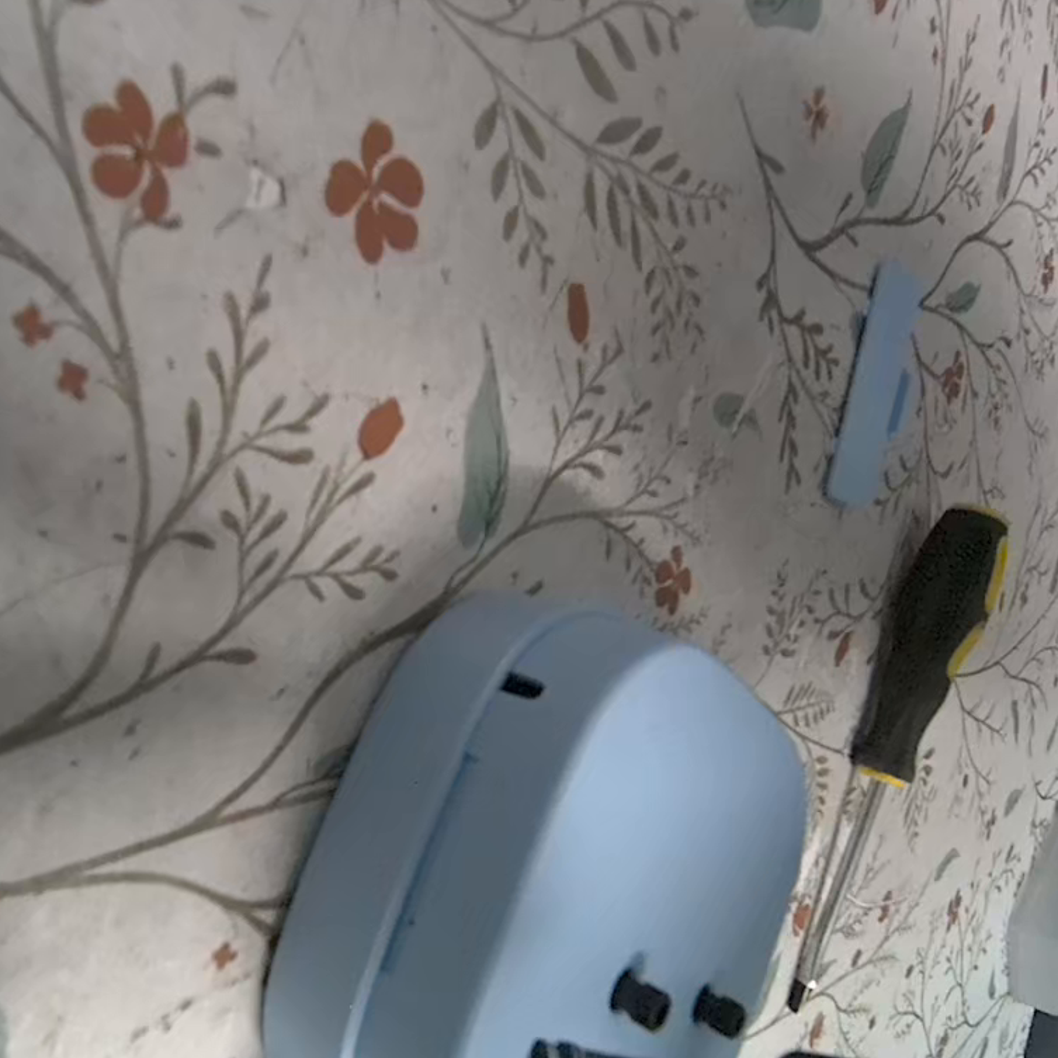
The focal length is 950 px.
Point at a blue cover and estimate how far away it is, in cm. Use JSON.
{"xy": [562, 838], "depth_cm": 12.0}
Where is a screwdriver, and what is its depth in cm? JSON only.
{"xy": [946, 599], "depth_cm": 27.3}
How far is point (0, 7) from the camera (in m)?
0.091
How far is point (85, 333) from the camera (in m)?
0.103
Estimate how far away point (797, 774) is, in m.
0.166
